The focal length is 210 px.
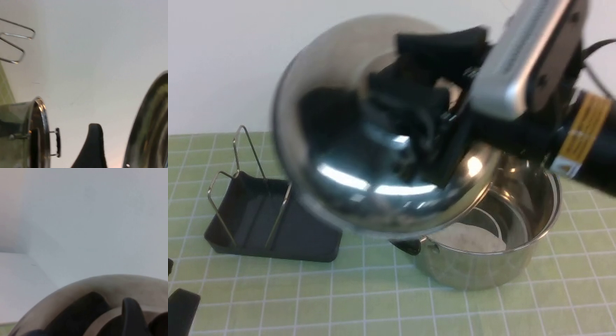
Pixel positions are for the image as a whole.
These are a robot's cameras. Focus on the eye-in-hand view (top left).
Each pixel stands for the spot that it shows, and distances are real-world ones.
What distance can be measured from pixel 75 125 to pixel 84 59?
0.846ft

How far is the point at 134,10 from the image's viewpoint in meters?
0.531

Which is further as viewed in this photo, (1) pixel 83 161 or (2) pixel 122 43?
(2) pixel 122 43

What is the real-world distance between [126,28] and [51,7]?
7.82 inches

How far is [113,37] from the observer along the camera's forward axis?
1.880 feet

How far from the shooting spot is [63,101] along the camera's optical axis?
2.253ft

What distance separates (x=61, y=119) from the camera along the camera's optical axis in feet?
2.375

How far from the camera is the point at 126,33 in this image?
1.852 ft

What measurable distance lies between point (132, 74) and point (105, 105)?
14.0cm

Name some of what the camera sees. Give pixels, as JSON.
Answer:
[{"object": "pot", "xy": [2, 133]}, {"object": "rack wires", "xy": [17, 35]}, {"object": "raised lid", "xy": [163, 122]}]

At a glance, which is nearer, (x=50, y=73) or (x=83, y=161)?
(x=83, y=161)

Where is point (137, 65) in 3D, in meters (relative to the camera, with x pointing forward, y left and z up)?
(0.619, -0.153, 0.053)

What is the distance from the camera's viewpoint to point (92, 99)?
2.248ft

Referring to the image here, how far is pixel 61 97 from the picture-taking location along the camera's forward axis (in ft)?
2.227

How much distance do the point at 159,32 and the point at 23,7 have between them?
1.145 feet

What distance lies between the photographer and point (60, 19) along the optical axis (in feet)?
1.790

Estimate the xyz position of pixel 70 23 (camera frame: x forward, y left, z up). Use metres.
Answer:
(0.551, 0.035, 0.158)
